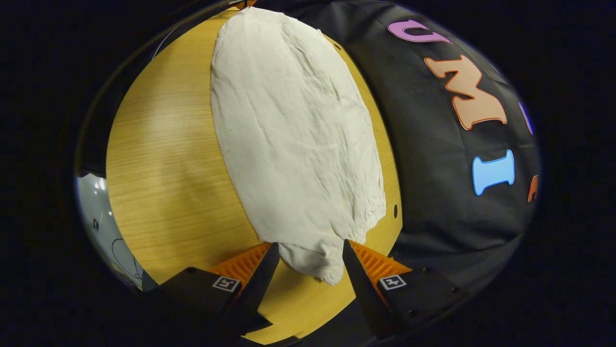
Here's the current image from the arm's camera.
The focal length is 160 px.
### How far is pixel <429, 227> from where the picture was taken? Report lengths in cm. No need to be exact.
58 cm

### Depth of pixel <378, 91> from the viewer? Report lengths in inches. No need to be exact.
23 in

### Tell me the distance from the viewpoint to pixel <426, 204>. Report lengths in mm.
559 mm

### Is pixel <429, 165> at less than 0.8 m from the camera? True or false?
True

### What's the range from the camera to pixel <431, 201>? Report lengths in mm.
535 mm

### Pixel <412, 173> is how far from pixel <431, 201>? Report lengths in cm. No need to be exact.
18 cm

